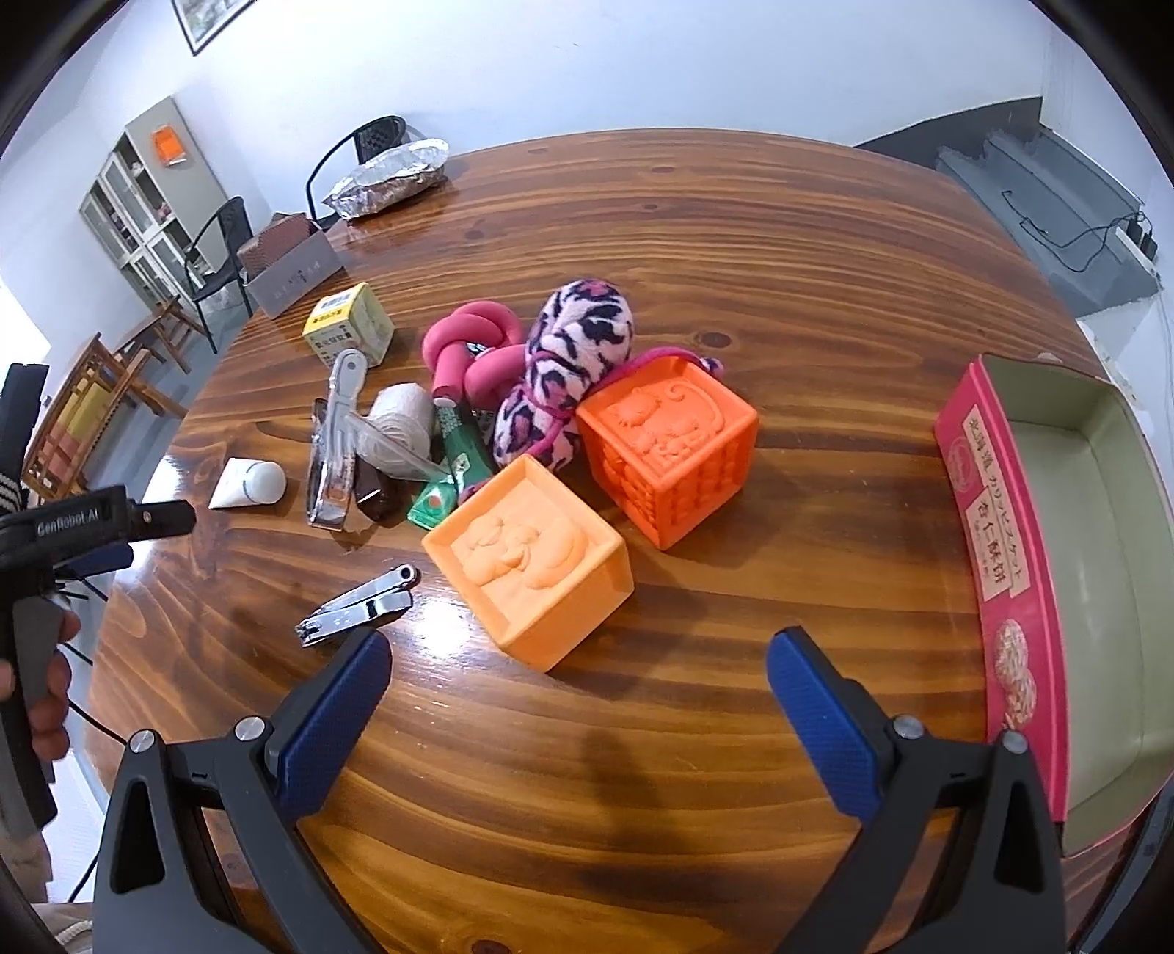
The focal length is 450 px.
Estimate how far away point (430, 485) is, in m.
0.226
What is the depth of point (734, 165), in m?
0.388
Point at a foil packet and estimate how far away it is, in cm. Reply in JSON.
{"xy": [373, 190], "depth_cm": 44.6}
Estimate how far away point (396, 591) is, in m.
0.204
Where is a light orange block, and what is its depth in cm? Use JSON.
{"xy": [540, 568], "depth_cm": 14.4}
